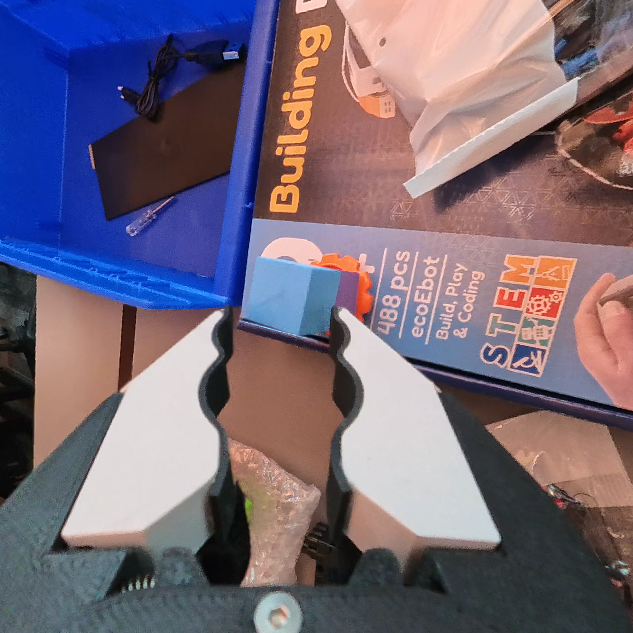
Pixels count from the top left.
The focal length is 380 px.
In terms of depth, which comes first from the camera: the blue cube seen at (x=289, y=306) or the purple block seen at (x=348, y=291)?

the blue cube

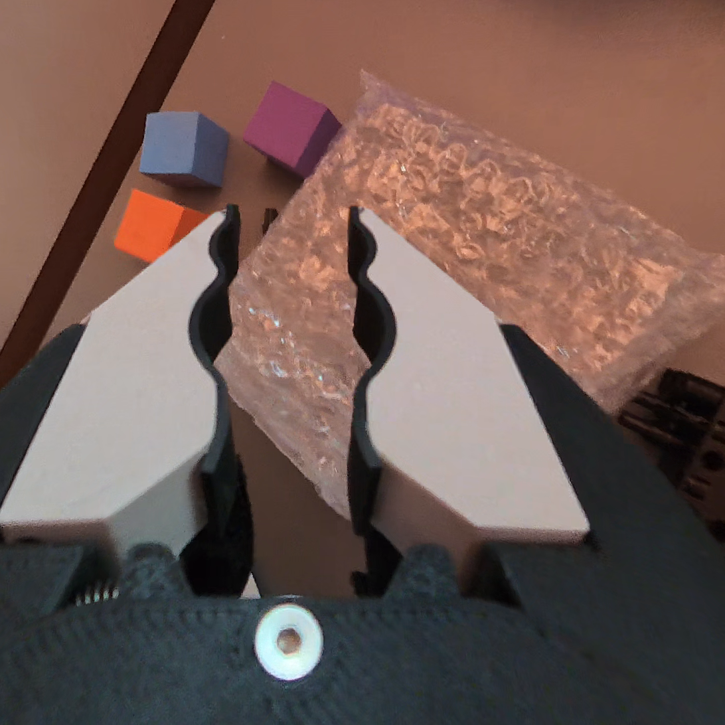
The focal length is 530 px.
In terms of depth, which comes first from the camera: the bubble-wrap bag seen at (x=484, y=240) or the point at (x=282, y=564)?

the bubble-wrap bag seen at (x=484, y=240)

